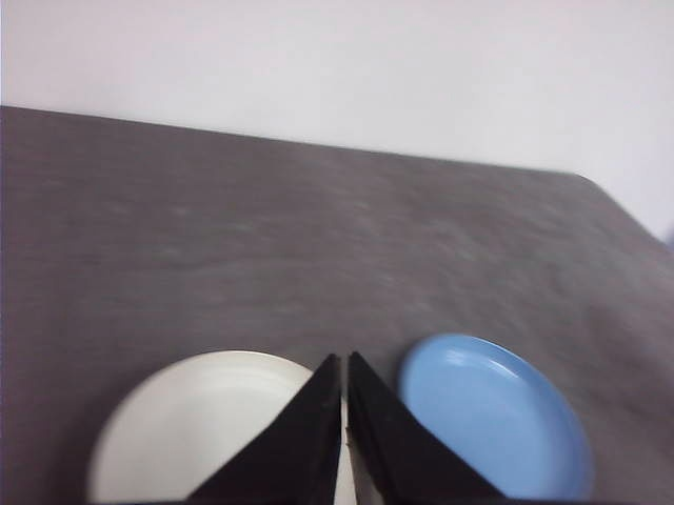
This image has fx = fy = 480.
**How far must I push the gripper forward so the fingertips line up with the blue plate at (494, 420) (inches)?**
Looks like 11.7 in.

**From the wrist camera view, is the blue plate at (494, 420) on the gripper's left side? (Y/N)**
N

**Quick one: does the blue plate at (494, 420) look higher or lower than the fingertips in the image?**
In the image, the blue plate at (494, 420) appears lower than the fingertips.

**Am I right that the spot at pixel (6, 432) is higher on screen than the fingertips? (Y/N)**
N.

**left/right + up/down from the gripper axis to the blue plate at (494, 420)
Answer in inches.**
Go 6.0 in right and 10.4 in down.

